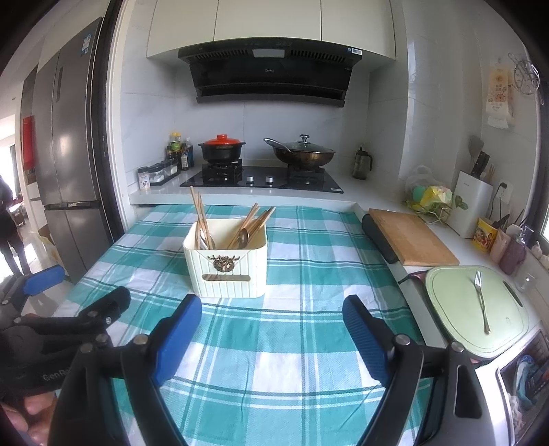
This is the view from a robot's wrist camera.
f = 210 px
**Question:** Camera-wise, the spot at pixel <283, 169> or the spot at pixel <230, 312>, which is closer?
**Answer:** the spot at pixel <230, 312>

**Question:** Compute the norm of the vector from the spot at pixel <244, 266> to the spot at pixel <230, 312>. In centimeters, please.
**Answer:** ~10.0 cm

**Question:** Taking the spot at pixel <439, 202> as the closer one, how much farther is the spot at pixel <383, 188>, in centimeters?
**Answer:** ~33.4 cm

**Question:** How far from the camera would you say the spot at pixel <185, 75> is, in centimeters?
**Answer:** ~99.1 cm

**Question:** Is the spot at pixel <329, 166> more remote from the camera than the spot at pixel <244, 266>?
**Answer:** yes

